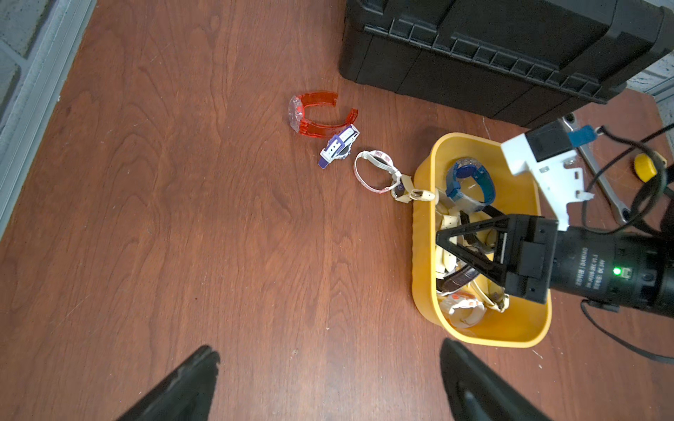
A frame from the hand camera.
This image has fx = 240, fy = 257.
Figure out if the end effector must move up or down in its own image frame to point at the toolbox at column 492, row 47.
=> up
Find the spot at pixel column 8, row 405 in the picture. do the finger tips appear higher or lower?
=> higher
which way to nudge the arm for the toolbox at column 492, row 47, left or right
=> right
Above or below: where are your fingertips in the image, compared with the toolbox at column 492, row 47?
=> below
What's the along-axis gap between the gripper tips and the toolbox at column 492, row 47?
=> 29.5 centimetres
